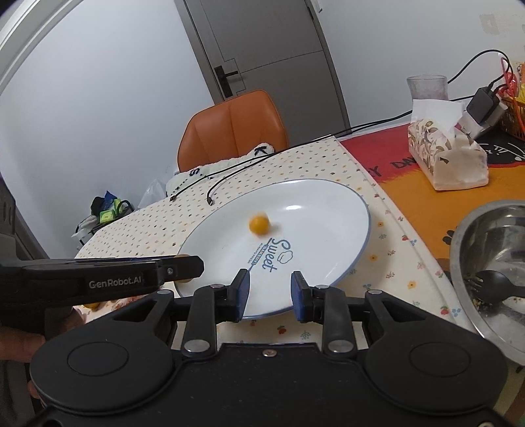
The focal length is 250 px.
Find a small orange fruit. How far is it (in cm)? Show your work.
Pixel: (258, 223)
Opposite edges: (249, 230), (269, 220)
Apparent size = sqrt((269 - 249)**2 + (230 - 220)**2) = 22 px
True size ~ 2.6 cm
Distance = focal length * true size / apparent size = 250 * 2.6 / 22 = 29.5 cm
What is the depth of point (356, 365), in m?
0.049
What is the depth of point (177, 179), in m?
0.913
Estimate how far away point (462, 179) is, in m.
0.233
